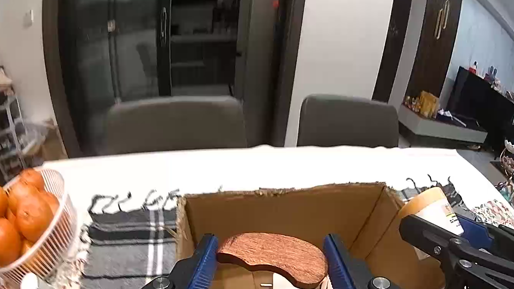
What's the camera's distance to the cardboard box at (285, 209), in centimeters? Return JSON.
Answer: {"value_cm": 24.6}
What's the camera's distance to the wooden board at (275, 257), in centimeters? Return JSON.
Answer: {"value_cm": 10.8}
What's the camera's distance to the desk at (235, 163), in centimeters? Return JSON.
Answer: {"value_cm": 51.7}
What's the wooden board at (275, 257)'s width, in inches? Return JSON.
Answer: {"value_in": 0.8}
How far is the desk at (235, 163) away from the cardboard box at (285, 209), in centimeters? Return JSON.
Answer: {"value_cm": 29.4}
